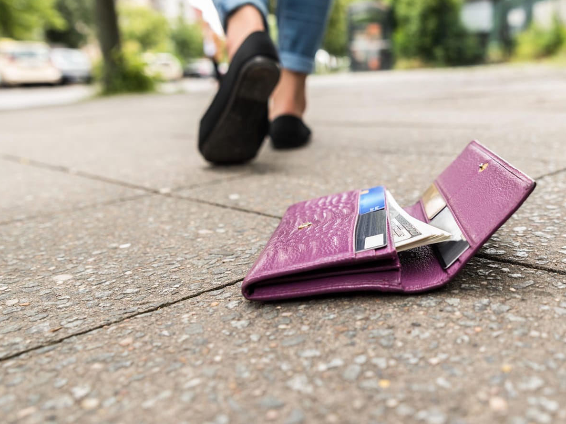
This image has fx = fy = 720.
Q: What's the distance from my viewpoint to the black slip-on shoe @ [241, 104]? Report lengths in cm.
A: 102.3
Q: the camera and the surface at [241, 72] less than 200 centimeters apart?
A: yes
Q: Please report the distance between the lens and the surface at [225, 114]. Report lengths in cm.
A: 103.2
